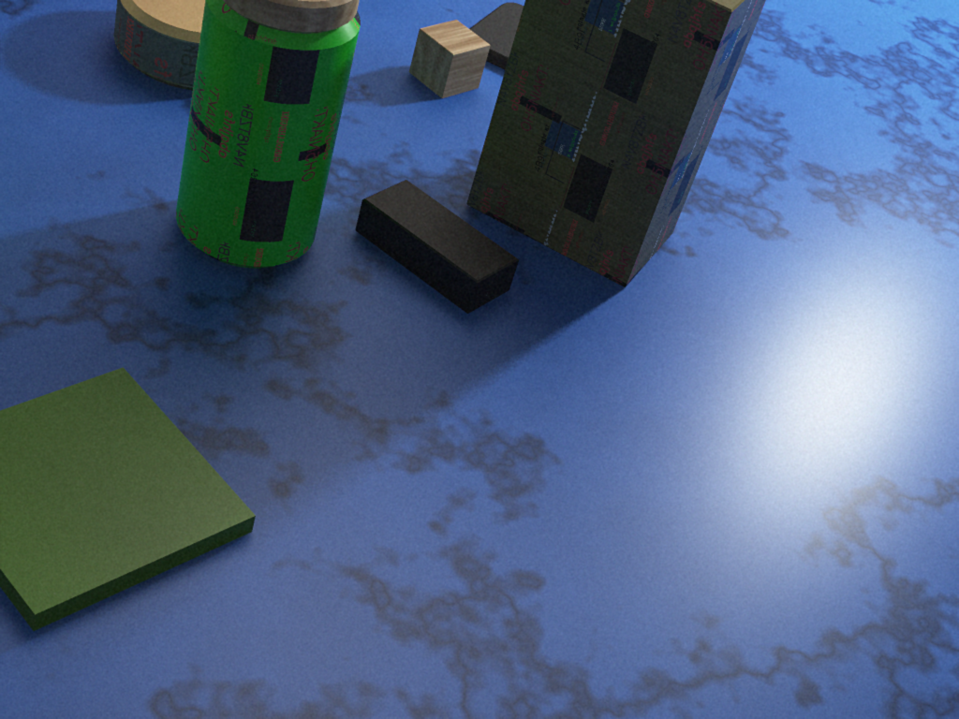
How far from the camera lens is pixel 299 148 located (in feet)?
2.19

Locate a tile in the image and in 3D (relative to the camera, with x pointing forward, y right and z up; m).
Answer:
(101, 497), at (0.574, -0.141, -0.052)

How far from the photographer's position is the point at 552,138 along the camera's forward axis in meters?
0.75

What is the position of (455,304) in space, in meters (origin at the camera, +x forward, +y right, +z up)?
(0.725, -0.011, 0.026)

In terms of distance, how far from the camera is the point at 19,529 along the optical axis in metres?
0.55

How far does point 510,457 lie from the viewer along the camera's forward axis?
2.156 ft

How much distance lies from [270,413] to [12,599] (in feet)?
0.47

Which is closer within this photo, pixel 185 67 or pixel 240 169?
pixel 240 169

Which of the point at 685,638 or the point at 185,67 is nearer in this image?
the point at 685,638

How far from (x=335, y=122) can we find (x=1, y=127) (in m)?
0.18

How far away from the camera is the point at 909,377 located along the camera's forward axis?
771mm

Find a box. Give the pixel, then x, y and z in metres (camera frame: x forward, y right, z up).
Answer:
(436,245), at (0.723, -0.020, 0.054)

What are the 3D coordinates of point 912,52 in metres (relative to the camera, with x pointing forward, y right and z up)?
(1.058, 0.298, 0.211)

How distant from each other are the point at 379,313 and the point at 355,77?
0.20 meters

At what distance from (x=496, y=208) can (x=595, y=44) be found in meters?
0.11

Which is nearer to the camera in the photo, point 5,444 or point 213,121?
point 5,444

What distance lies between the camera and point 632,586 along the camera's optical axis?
0.62 m

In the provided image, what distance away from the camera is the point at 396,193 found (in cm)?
74.8

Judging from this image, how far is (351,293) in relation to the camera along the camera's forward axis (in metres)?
0.71
